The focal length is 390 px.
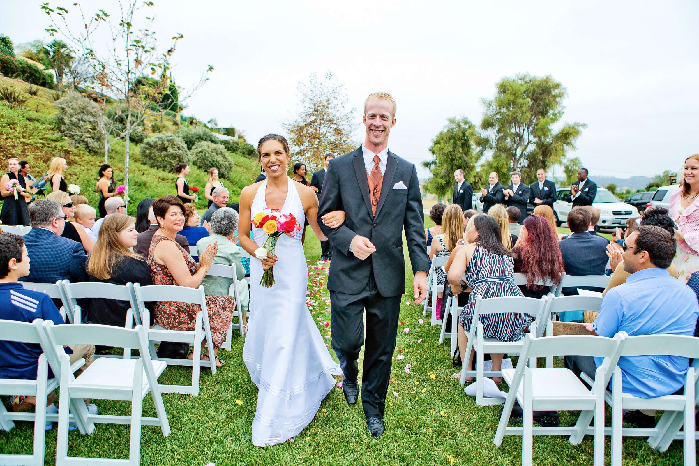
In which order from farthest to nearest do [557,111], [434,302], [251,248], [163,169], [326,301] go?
[557,111] → [163,169] → [326,301] → [434,302] → [251,248]

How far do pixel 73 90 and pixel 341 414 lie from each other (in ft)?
61.5

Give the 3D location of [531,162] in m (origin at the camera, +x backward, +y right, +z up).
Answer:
(-28.39, 13.13, 5.06)

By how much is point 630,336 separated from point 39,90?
85.4 feet

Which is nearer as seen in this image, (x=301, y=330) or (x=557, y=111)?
(x=301, y=330)

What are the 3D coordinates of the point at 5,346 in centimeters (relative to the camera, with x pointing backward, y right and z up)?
(-258, -225, -74)

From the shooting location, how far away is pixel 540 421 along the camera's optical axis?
3.01 meters

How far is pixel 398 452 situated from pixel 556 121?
98.5ft

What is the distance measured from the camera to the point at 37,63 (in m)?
22.5

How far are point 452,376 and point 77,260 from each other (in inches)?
147

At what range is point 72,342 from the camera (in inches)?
94.3

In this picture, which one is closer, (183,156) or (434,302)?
(434,302)

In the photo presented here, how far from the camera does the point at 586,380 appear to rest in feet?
9.55

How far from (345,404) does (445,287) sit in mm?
1983

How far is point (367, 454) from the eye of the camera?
271 centimetres

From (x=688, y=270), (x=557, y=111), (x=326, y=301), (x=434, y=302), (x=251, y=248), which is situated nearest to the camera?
(x=251, y=248)

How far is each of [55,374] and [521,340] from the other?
3.55m

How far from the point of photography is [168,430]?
285 cm

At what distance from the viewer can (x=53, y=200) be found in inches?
156

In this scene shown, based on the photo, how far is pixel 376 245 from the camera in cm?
271

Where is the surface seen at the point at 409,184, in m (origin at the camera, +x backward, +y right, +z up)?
(-2.79, 0.42, 0.34)

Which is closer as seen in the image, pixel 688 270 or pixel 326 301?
pixel 688 270

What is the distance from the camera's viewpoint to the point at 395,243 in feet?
9.02
